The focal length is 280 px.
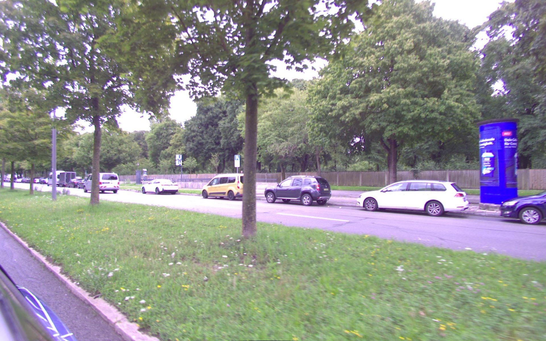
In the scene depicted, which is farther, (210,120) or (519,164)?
(210,120)

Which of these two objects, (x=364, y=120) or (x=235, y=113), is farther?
(x=235, y=113)

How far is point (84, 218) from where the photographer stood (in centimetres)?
821

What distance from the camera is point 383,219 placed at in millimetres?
10264

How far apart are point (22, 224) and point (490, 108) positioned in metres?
38.5

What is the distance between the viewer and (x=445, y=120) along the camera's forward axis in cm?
1632

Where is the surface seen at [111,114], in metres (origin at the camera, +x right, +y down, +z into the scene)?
(-5.87, -2.02, 10.62)

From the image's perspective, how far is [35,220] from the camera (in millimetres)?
7810

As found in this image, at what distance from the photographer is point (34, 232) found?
6.46 meters

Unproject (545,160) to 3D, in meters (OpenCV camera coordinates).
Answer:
(25.51, -0.85, 26.14)

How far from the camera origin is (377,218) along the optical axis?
10292 millimetres

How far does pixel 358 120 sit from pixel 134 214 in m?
14.9

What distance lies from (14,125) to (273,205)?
1606cm

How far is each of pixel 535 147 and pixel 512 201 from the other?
75.7 feet

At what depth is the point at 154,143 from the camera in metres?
72.9

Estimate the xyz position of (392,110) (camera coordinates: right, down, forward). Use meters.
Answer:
(7.27, -3.34, 16.63)

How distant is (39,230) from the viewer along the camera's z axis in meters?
6.45

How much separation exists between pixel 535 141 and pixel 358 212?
25.3 meters

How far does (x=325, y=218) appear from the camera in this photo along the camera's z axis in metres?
10.3

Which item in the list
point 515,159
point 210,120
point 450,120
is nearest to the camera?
point 515,159

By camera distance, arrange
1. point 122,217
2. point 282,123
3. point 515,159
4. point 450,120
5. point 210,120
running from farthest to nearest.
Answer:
point 210,120, point 282,123, point 450,120, point 515,159, point 122,217

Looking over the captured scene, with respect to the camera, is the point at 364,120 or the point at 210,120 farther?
the point at 210,120

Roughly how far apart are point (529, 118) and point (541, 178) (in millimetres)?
6342
